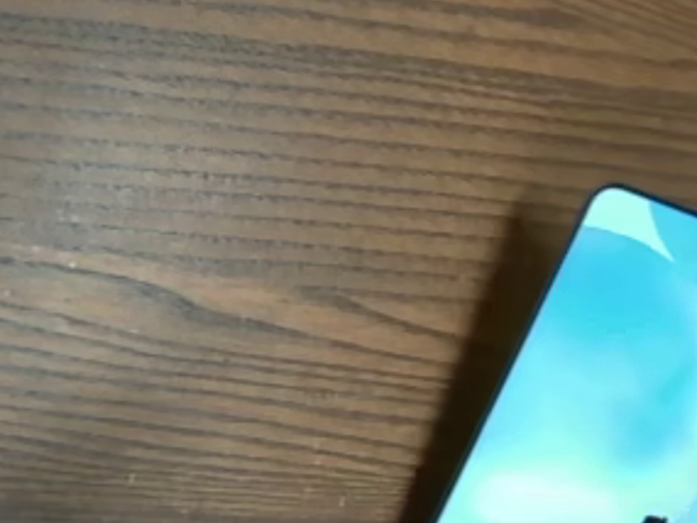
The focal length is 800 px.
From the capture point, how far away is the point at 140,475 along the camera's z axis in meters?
0.228

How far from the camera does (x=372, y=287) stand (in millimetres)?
269

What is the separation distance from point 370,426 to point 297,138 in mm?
98

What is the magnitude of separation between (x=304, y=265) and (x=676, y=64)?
189 millimetres

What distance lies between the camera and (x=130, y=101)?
9.09 inches

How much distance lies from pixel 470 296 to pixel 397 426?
53 millimetres

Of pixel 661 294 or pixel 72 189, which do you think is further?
pixel 661 294

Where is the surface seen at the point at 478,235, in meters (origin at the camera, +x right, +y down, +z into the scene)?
(0.045, -0.009, 0.291)

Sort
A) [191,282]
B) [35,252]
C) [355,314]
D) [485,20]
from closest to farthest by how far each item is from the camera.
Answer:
1. [35,252]
2. [191,282]
3. [355,314]
4. [485,20]

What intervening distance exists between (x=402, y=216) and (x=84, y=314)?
0.112m

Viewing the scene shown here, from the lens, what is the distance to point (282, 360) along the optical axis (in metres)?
0.252

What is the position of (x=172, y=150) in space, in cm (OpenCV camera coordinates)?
(-5.3, -3.3, 23.6)

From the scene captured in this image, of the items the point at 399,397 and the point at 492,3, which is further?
the point at 492,3

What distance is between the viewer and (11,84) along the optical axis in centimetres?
21.4

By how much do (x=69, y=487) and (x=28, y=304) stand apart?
5.4 cm

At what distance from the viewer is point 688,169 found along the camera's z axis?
0.344 metres

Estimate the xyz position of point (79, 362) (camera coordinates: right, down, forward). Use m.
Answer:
(-0.077, 0.029, 0.221)

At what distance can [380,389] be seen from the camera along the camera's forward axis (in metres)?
0.269

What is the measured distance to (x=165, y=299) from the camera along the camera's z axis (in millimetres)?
234

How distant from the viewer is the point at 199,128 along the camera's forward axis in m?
0.241

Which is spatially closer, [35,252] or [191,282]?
[35,252]

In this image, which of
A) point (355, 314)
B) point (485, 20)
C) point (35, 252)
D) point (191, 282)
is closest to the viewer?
point (35, 252)
